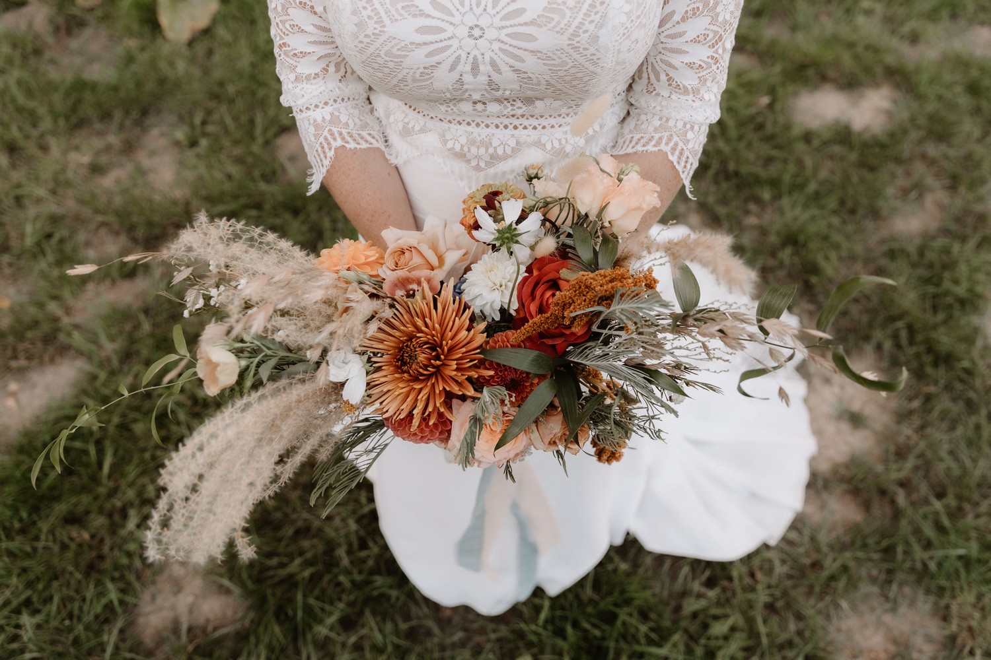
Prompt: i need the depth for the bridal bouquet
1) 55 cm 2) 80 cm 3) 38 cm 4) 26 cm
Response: 1

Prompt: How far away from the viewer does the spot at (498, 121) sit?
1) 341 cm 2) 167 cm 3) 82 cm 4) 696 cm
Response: 3

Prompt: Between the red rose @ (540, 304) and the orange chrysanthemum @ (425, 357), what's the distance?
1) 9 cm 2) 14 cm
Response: 1

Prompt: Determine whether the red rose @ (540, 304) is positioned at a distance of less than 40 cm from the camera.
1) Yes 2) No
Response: 2

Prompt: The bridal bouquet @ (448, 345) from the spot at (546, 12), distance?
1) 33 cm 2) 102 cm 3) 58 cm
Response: 1

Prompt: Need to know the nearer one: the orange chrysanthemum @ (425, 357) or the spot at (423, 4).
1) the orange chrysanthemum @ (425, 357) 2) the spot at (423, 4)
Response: 1

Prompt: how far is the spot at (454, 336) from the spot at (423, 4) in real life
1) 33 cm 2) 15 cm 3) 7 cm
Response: 1

